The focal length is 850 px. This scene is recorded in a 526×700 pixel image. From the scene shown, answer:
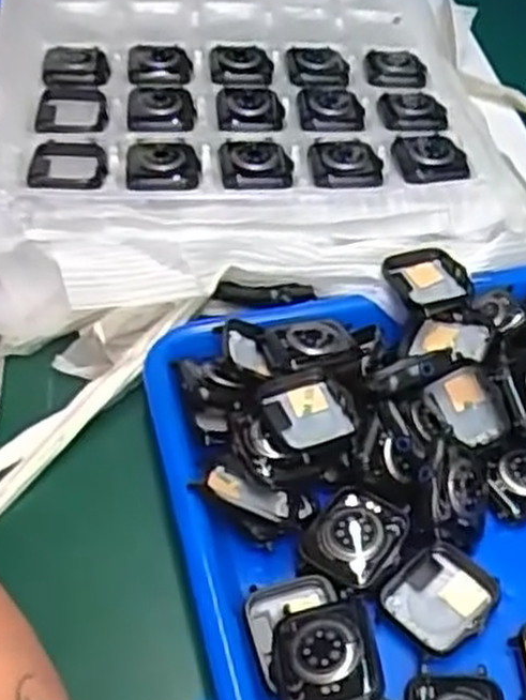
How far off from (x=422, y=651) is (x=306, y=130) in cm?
29.9

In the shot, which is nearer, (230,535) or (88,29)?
(230,535)

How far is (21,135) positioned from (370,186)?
191 mm

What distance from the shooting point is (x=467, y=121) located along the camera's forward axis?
49.2cm

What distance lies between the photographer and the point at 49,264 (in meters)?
0.436

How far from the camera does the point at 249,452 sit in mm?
366

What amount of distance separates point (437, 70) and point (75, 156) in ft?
0.887

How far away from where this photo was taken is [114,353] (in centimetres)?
41.1

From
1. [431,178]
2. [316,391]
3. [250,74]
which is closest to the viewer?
[316,391]

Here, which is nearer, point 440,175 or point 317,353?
point 317,353

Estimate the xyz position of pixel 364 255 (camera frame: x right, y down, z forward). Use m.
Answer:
(0.054, -0.050, 0.447)

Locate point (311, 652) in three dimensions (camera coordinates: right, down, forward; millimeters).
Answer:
(18, 111, 305)

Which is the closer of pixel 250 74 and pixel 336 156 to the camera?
pixel 336 156

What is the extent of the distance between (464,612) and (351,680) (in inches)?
2.64

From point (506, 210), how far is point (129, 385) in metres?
0.214

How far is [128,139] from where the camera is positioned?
48.0 centimetres

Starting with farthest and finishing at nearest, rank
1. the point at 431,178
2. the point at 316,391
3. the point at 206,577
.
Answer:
1. the point at 431,178
2. the point at 316,391
3. the point at 206,577

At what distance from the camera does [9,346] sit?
44.0 centimetres

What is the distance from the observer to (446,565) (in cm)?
34.8

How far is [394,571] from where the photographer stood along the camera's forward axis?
1.112 feet

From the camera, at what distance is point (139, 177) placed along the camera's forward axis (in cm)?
45.5

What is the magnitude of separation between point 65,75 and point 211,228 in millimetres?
159

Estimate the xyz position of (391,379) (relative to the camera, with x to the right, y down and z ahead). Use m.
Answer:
(0.055, 0.013, 0.364)
